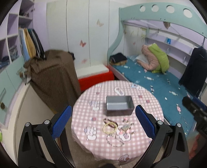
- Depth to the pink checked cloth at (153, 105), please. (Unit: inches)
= 17
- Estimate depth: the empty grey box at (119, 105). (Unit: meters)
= 0.46
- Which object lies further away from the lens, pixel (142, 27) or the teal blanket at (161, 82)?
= pixel (142, 27)
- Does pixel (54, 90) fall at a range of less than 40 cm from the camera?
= no
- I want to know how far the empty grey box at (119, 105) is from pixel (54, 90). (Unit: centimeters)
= 71
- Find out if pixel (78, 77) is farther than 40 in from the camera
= yes
